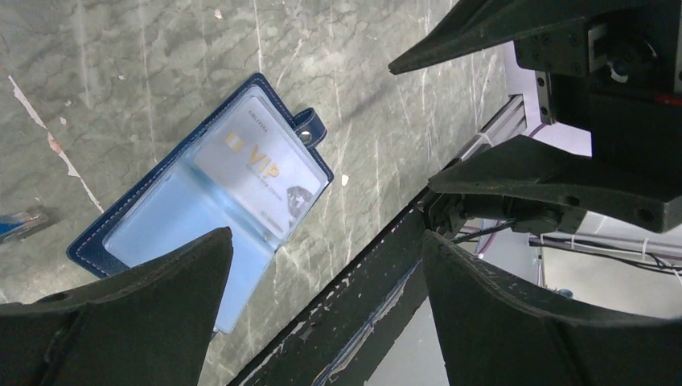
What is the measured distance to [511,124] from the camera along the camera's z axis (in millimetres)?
600

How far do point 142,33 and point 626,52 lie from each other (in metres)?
0.246

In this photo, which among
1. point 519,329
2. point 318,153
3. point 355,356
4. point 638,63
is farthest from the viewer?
point 355,356

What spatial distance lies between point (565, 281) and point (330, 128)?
37.96 inches

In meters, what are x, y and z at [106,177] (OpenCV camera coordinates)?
(-0.124, -0.009, 0.183)

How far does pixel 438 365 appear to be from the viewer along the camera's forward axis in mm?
463

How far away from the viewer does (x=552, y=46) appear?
18.2 cm

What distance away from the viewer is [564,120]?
21.2 centimetres

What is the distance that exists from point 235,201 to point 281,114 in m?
0.074

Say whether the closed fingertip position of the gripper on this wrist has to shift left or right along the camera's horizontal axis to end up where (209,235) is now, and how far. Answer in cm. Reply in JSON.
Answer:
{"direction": "left", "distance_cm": 4.2}

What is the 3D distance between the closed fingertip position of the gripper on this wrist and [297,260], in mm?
139

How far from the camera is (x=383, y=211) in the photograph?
1.172 feet

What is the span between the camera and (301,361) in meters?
0.289

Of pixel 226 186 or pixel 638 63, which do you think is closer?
pixel 638 63

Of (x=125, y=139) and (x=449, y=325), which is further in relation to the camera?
(x=125, y=139)

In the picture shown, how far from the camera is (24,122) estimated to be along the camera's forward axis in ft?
0.520

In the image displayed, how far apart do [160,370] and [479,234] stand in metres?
0.347

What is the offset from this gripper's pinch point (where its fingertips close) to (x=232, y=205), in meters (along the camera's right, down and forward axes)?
(-0.063, -0.011, 0.075)

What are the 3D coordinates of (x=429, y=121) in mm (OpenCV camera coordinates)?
(106, -88, 412)

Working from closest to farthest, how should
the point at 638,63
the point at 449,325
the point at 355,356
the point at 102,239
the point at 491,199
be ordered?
the point at 449,325, the point at 638,63, the point at 102,239, the point at 355,356, the point at 491,199

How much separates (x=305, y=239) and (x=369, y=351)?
5.83 inches

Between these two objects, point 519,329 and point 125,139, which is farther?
point 125,139

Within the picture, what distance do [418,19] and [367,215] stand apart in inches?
8.94

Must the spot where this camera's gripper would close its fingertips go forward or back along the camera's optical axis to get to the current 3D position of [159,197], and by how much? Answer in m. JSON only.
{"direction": "forward", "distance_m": 0.041}

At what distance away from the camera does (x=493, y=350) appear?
80 millimetres

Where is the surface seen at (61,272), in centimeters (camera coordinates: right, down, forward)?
(-13.9, 3.9, 17.2)

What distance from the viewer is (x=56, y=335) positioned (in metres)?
0.057
